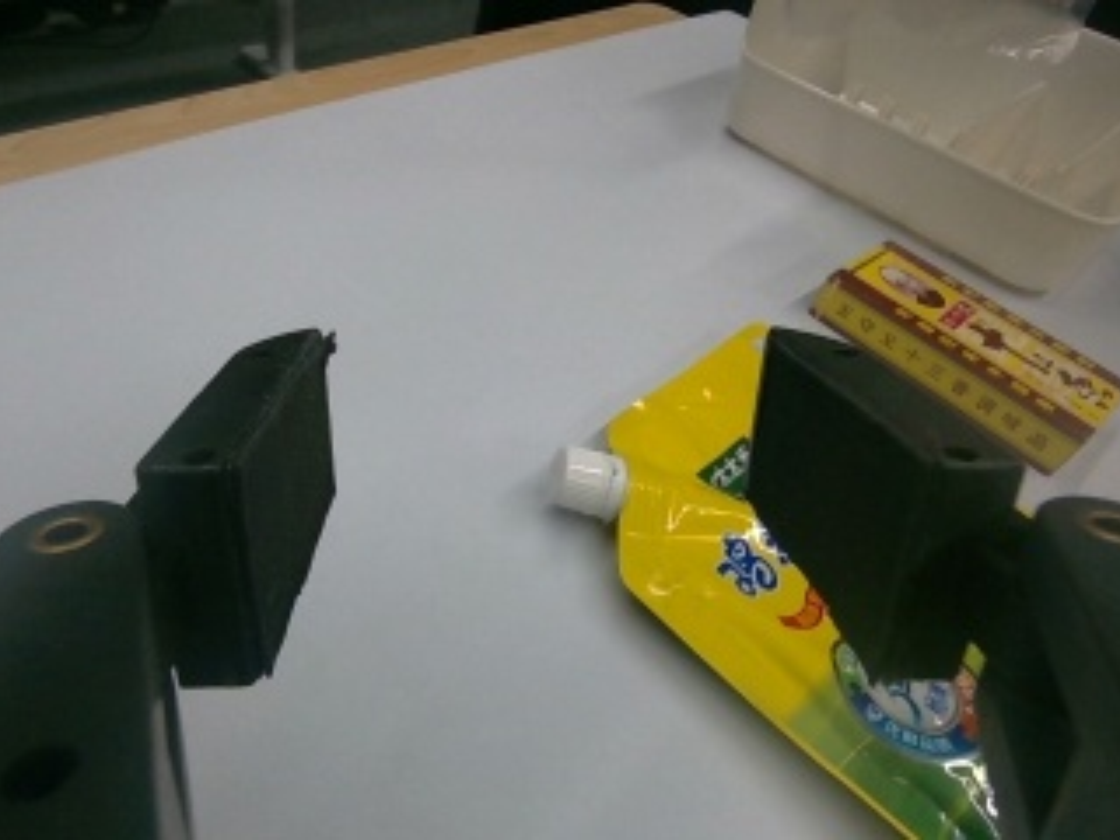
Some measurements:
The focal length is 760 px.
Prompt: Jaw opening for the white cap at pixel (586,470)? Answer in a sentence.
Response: The estimated width of the white cap at pixel (586,470) is 2.1 cm.

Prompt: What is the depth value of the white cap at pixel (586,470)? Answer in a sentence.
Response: The camera depth at the white cap at pixel (586,470) is 23.9 cm.

